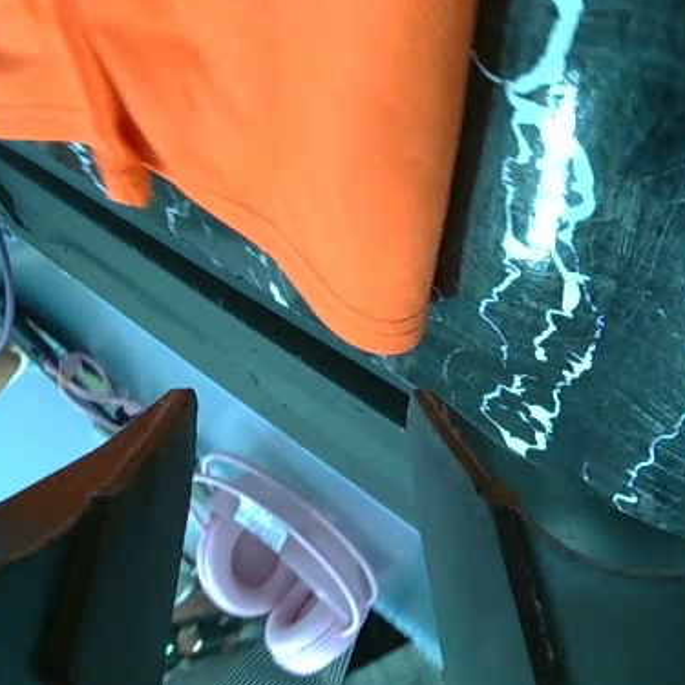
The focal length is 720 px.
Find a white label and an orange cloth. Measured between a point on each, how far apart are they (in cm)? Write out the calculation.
White label: pixel (251, 516), depth ≈ 52.6 cm
Orange cloth: pixel (247, 28), depth ≈ 16.1 cm
Gap in the image plane ≈ 21.7 cm
Depth gap = 52.6 - 16.1 = 36.5 cm
Total distance = sqrt(gap in the image plane^2 + depth gap^2) = sqrt(21.7^2 + 36.5^2) = 42.5 cm
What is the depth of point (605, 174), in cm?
12.7
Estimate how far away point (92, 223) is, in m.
0.391
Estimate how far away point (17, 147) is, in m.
0.406
